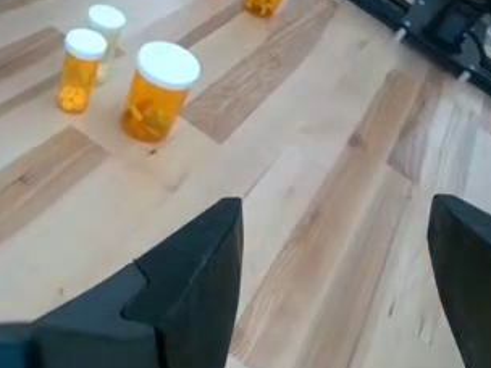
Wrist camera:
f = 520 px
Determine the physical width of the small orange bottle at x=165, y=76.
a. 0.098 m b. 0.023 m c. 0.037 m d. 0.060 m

c

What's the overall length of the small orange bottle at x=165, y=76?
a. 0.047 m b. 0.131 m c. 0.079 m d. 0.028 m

c

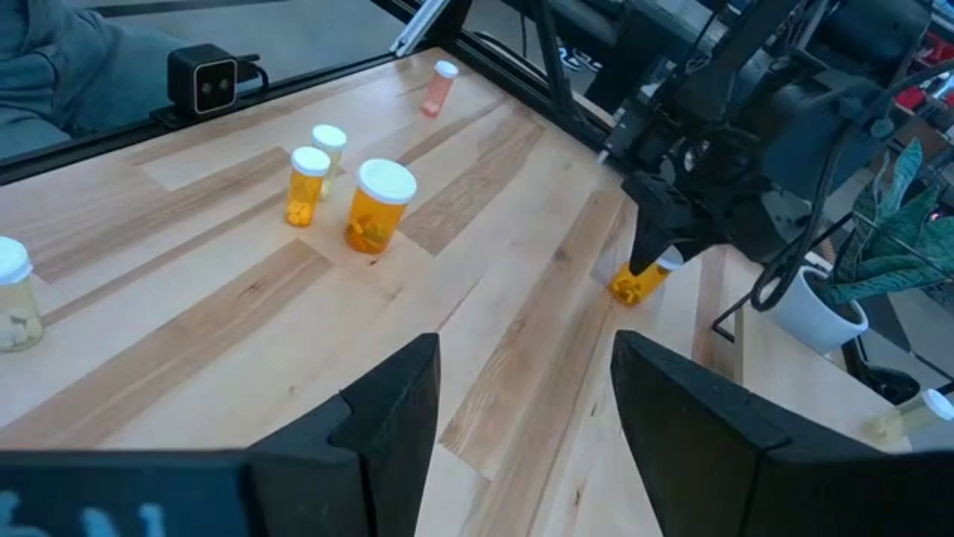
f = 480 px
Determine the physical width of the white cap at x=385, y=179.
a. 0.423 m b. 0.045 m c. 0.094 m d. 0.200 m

b

